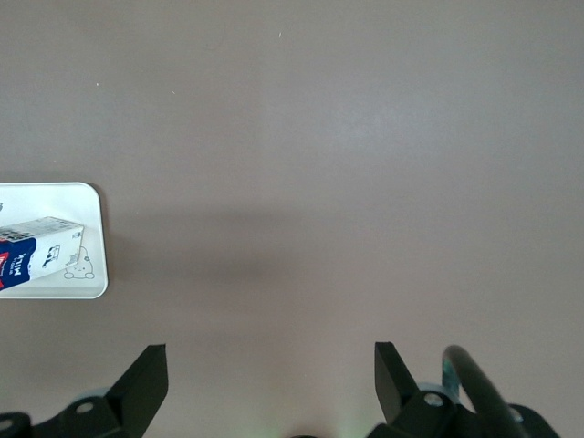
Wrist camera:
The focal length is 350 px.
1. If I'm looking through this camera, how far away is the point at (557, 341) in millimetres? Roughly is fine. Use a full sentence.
Along the camera's viewing axis, the point at (557, 341) is 641 millimetres out.
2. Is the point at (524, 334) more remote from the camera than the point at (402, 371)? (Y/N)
Y
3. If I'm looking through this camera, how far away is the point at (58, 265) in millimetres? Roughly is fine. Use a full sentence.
The distance from the camera to the point at (58, 265) is 603 millimetres.
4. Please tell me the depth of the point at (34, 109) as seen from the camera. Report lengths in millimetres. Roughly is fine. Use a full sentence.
Looking through the camera, the point at (34, 109) is about 618 millimetres away.
